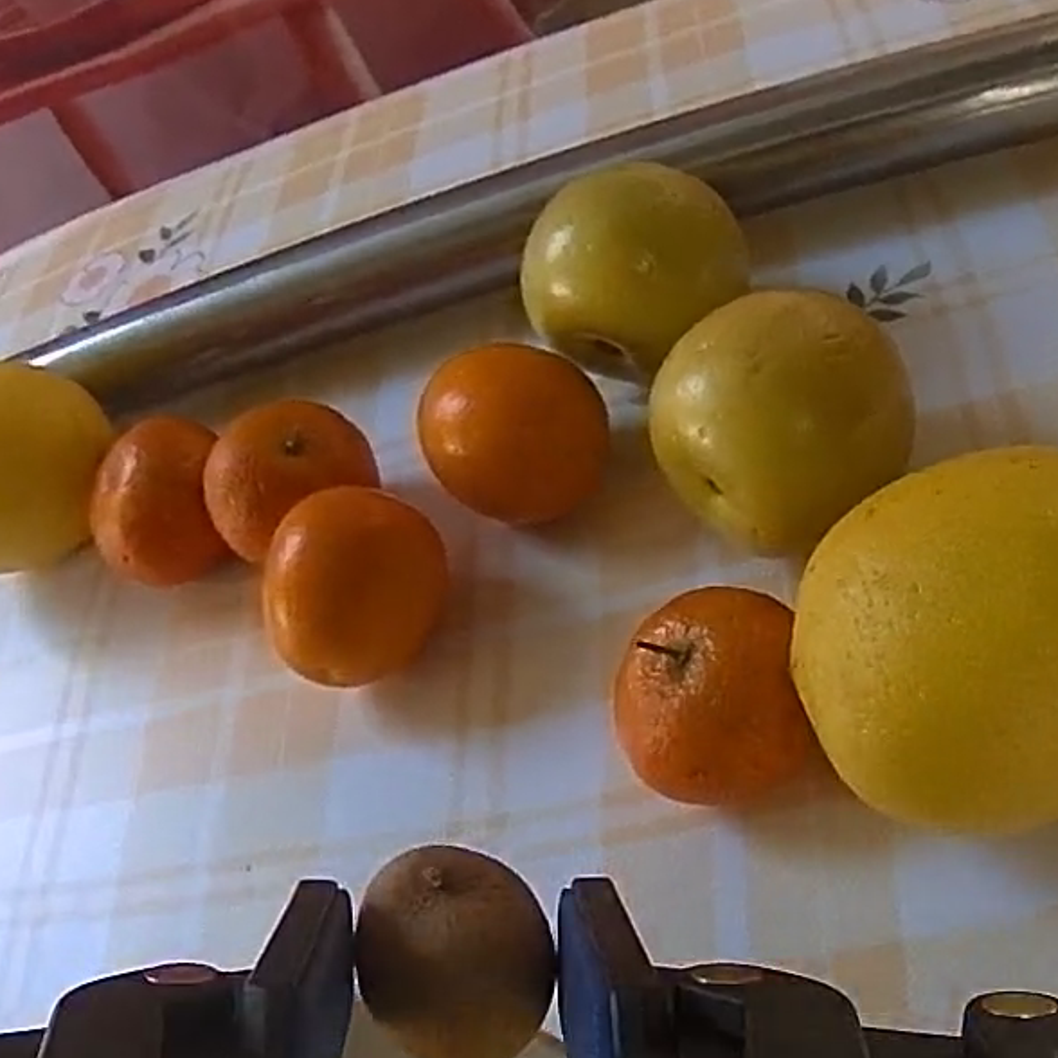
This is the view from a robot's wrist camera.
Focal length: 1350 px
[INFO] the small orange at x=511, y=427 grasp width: 0.038 meters
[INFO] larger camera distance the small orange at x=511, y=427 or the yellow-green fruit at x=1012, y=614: The small orange
